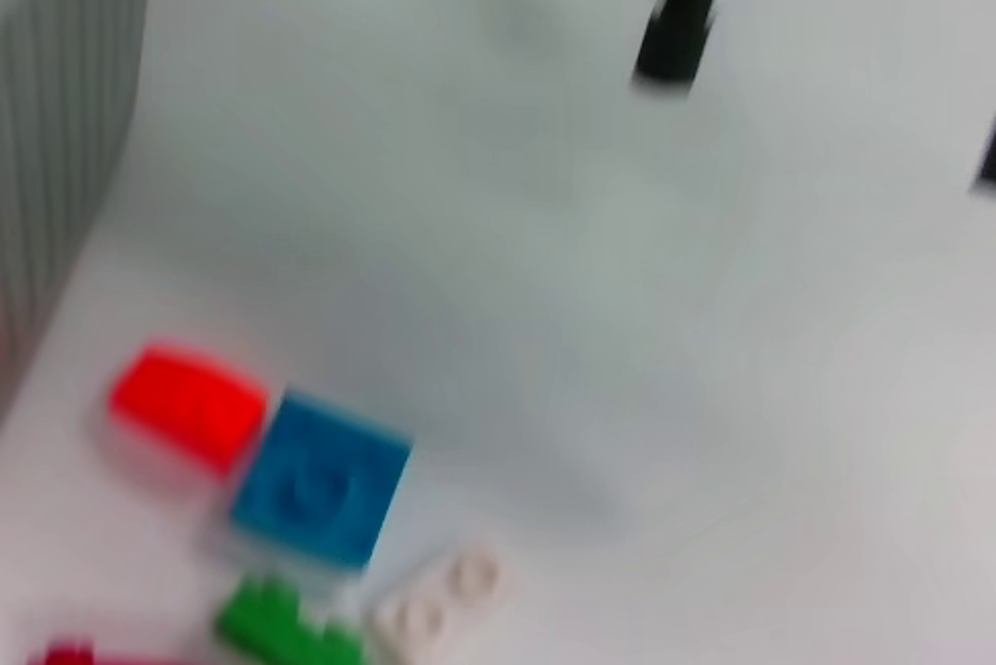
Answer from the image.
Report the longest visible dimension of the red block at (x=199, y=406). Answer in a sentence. The true length of the red block at (x=199, y=406), not its pixel size, is 3.2 centimeters.
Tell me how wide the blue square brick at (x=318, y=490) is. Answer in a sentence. The width of the blue square brick at (x=318, y=490) is 3.1 centimeters.
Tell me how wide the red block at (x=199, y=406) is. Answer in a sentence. The true width of the red block at (x=199, y=406) is 1.9 centimeters.
